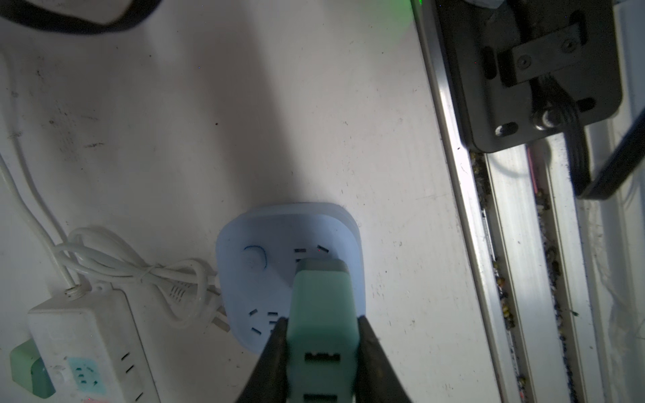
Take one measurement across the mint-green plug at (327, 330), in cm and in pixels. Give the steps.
True size ≈ 2.4 cm
Opposite edges: (287, 330), (359, 330)
Size in the image = 359 - 287 = 72 px
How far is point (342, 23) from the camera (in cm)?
13.7
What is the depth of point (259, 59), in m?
0.150
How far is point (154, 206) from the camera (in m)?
0.187
